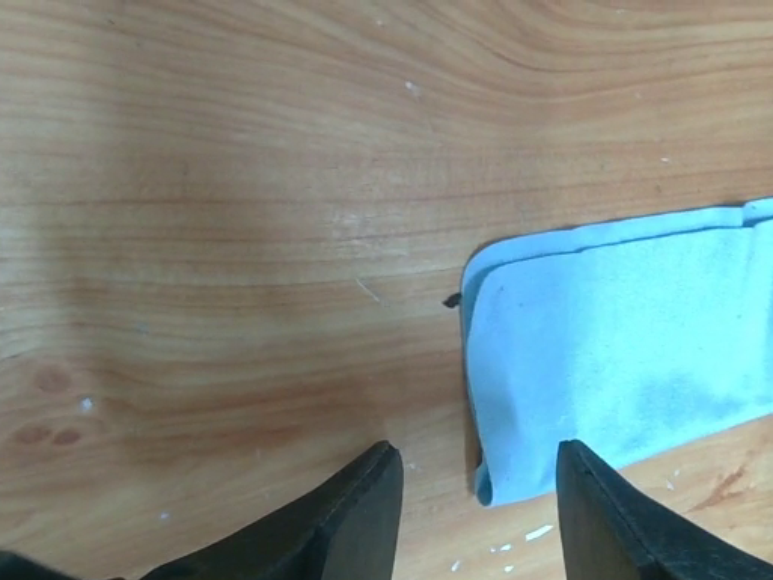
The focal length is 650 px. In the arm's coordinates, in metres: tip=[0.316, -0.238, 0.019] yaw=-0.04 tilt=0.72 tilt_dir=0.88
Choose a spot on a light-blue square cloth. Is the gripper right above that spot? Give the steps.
Light-blue square cloth: pixel (651, 324)
Spot straight below the gripper: (449, 430)
Error right in the picture ≈ 0.059 m
Error up in the picture ≈ 0.020 m
Picture right, in the arm's axes = (cos(yaw), sin(yaw)) = (cos(-0.04), sin(-0.04)) = (0.999, -0.040)
Picture up, in the arm's axes = (-sin(yaw), cos(yaw)) = (0.040, 0.999)
Move = error right × picture right + error up × picture up = 0.059 × (0.999, -0.040) + 0.020 × (0.040, 0.999) = (0.060, 0.018) m
Target = tip + move = (0.316, -0.238) + (0.060, 0.018) = (0.376, -0.220) m
Length of the move = √(0.060² + 0.018²) = 0.063 m
Lined up (within 0.02 m)? 0.063 ≥ 0.02, so no
